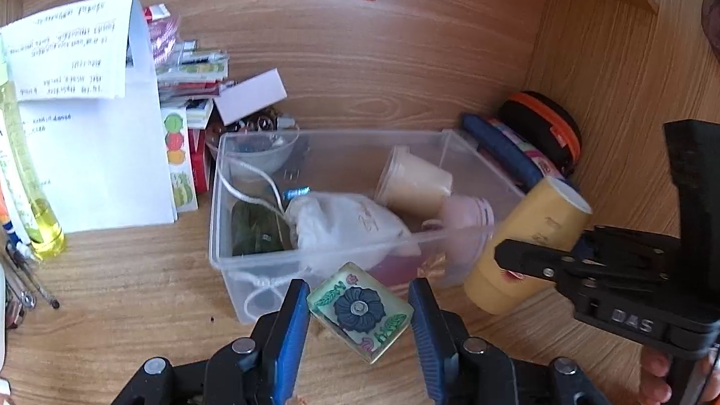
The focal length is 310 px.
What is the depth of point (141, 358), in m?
0.15
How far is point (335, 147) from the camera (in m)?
0.30
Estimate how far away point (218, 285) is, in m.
0.22
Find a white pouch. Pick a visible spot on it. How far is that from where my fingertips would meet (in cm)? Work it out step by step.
Where the fingertips would meet: pixel (360, 291), depth ≈ 13.1 cm
White pouch: pixel (329, 221), depth ≈ 22.0 cm
Ahead = object depth - fingertip depth = 22.0 - 13.1 = 8.9 cm
Right of the fingertips ≈ -2.2 cm
Down from the fingertips ≈ -2.7 cm
Straight-line distance = √(ahead² + right² + down²) = √(8.9² + (-2.2)² + (-2.7)²) = 9.6 cm
